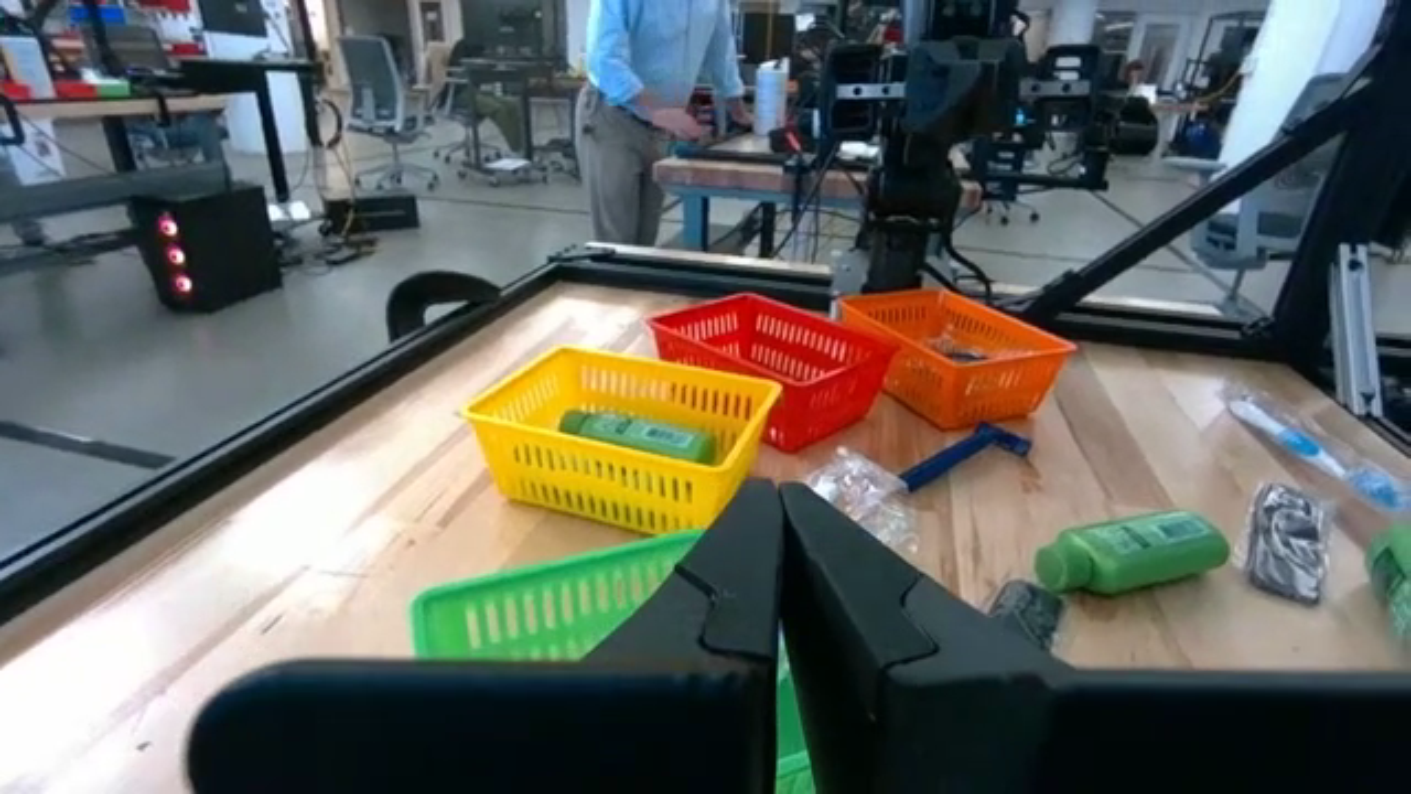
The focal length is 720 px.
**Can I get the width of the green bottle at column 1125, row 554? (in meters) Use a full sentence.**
The width of the green bottle at column 1125, row 554 is 0.035 m.

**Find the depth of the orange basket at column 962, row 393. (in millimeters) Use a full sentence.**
The orange basket at column 962, row 393 is at a depth of 490 mm.

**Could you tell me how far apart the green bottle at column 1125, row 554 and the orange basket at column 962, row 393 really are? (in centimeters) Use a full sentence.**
Measured in 3D, the distance from the green bottle at column 1125, row 554 to the orange basket at column 962, row 393 is 16.7 cm.

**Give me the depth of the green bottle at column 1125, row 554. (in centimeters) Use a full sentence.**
The green bottle at column 1125, row 554 appears at a camera distance of 34.7 cm.

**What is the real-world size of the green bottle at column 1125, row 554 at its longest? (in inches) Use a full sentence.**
The longest measurement of the green bottle at column 1125, row 554 is around 3.8 in.

